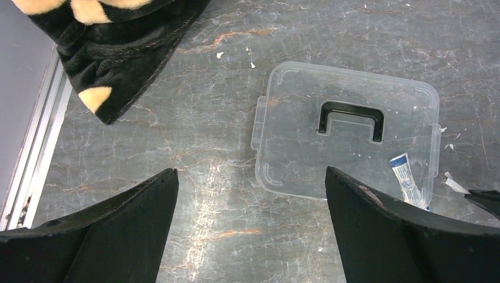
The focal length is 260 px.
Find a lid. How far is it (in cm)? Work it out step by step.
Pixel: (377, 126)
Edges: (254, 123), (438, 148)
Span in the image = sqrt((438 - 254)^2 + (148 - 123)^2) = 186 px
Real span ≈ 24.6 cm
Depth = focal length * real span / span in the image = 260 * 24.6 / 186 = 34.4 cm
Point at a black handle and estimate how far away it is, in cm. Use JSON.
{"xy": [330, 106], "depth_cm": 31.5}
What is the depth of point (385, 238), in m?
0.081
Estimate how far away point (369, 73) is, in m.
0.343
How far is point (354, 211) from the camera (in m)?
0.107
